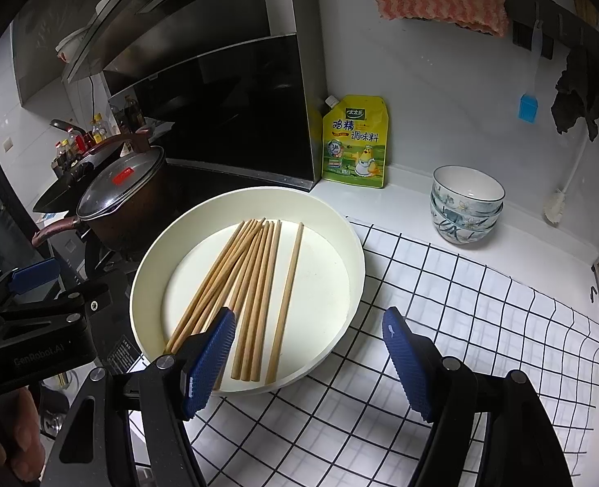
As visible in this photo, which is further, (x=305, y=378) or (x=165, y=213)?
(x=165, y=213)

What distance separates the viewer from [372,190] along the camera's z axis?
0.464 metres

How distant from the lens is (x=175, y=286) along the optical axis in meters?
0.333

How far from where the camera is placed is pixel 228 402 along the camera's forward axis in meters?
0.239

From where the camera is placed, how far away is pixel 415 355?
3.05 inches

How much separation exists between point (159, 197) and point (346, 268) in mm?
304

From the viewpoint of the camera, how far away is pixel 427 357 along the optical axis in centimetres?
7.5

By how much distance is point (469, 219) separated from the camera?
11.15 inches

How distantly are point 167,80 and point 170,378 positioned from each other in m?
0.664

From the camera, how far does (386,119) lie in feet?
1.265

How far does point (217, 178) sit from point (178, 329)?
1.299 ft

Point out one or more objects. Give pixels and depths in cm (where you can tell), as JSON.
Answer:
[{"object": "black grid", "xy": [450, 322], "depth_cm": 26.9}, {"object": "tray", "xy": [348, 268]}, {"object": "yellow seasoning pouch", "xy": [356, 141], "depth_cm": 43.4}]

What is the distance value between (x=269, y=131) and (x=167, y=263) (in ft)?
0.982

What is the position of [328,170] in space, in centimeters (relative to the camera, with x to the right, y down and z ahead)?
(5.7, -14.8, 49.0)

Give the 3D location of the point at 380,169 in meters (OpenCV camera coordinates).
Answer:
(0.150, -0.139, 0.442)

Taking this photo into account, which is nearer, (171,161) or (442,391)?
(442,391)

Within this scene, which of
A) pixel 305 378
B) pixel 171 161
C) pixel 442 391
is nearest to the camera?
pixel 442 391

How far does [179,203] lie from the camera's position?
0.408 metres
